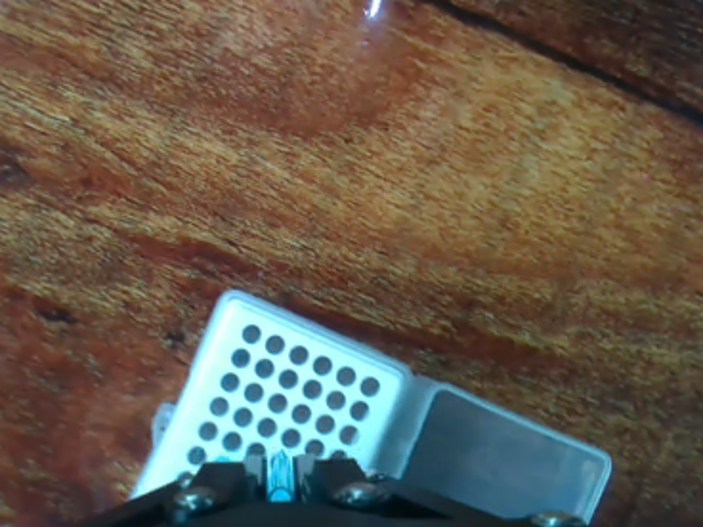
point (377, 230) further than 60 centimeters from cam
no
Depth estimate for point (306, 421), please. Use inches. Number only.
13.7
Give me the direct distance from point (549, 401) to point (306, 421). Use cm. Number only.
13.1
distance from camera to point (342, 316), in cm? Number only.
41.0
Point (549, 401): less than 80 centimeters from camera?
yes
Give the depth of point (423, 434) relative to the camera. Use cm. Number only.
37.4
